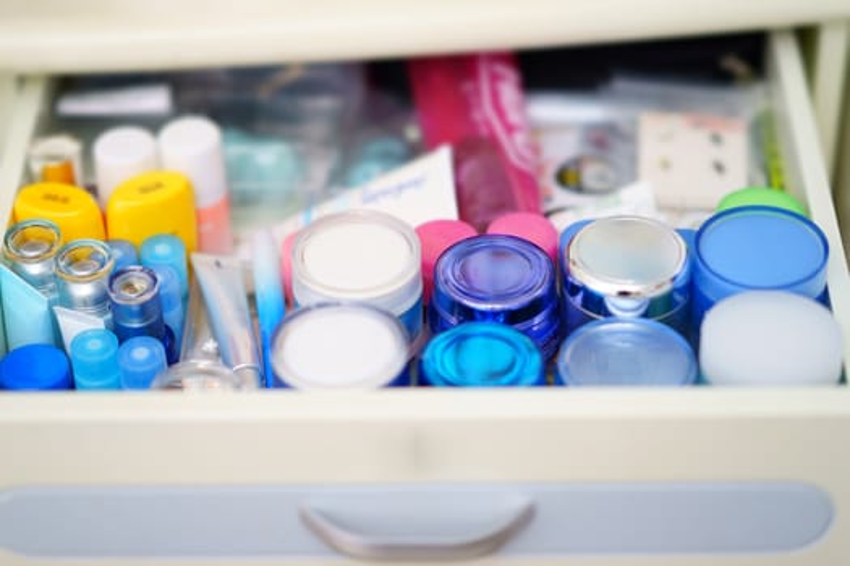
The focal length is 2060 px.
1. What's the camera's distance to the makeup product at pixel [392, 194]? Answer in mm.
1105mm
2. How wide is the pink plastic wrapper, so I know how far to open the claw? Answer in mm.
60mm
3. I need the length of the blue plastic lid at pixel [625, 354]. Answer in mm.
64mm
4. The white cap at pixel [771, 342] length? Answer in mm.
66mm
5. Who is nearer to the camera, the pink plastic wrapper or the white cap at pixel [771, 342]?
the white cap
